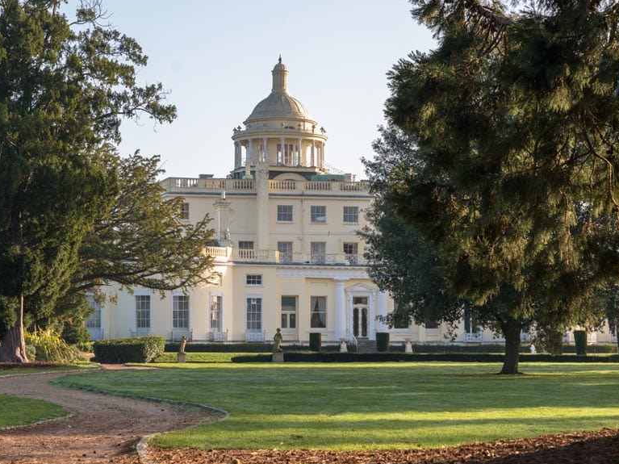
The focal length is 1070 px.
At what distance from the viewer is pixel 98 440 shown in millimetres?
13723

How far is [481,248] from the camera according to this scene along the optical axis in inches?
459

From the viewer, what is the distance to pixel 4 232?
1314 inches

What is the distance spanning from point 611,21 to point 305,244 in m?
60.3

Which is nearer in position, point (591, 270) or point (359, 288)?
point (591, 270)

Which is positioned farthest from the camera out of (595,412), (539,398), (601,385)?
(601,385)

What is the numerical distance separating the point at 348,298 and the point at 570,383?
36663 mm

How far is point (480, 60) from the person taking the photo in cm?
1097

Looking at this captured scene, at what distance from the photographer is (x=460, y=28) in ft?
36.0

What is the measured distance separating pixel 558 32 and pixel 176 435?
22.8 feet

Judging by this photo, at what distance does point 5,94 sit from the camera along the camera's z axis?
33.9m

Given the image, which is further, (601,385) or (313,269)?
(313,269)

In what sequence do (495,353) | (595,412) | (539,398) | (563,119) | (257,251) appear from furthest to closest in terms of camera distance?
(257,251), (495,353), (539,398), (595,412), (563,119)

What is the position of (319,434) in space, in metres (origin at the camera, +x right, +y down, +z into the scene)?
(0.12, 2.58, 13.60)

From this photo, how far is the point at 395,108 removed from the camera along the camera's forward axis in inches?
430

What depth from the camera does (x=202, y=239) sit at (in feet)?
133

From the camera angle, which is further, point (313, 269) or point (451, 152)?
point (313, 269)

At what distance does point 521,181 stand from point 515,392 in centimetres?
1299

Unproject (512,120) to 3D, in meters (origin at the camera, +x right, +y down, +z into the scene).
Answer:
(2.19, -1.21, 11.70)

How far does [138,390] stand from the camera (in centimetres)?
2304

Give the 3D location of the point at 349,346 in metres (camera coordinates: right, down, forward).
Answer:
(2.12, 6.04, 56.43)

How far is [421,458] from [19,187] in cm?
2471

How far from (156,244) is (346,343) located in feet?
62.4
